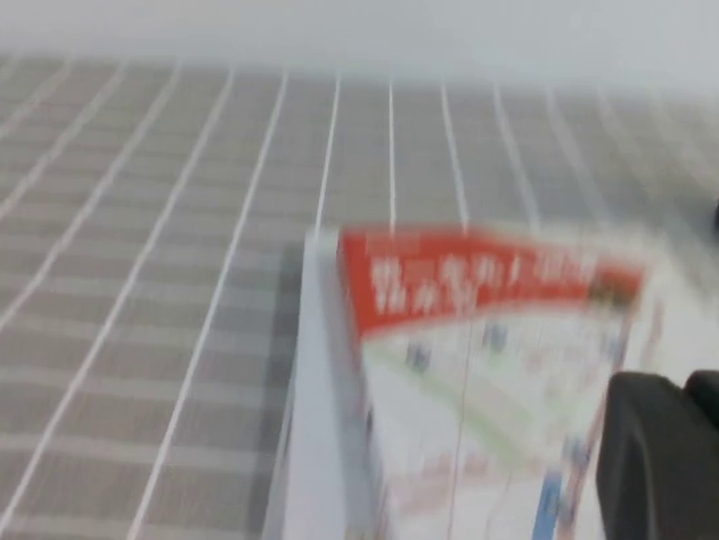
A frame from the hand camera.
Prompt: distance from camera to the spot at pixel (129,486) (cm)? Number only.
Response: 32.4

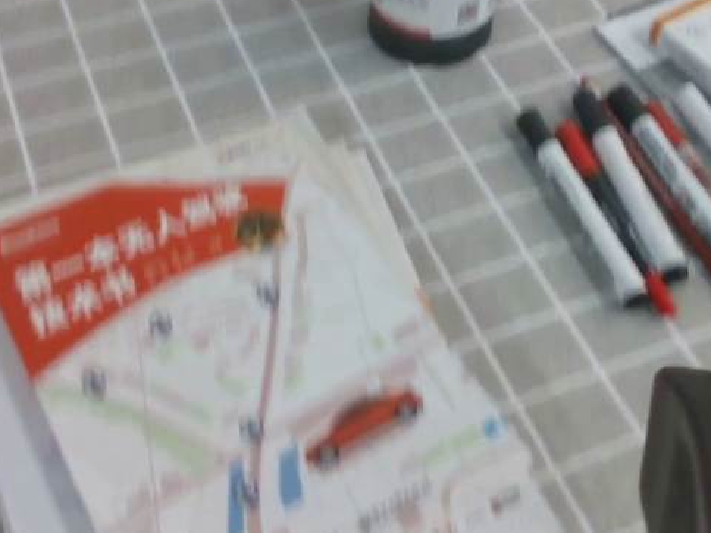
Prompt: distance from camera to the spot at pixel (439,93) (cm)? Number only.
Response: 55.2

